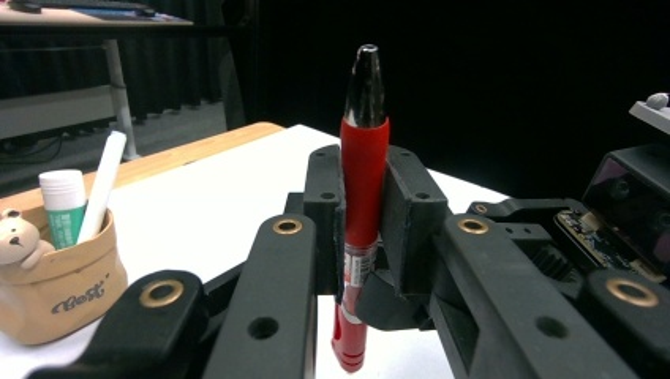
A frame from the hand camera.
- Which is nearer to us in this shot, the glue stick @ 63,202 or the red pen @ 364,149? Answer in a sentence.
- The red pen is nearer.
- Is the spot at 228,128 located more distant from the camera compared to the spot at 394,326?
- yep
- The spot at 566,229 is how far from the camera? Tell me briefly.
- Close to 14.4 centimeters.
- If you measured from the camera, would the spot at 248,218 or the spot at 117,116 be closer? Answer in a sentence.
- That's the spot at 248,218.
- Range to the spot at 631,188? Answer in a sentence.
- I'd say 12.8 centimeters.
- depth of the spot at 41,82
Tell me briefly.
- 166.9 centimeters or so.
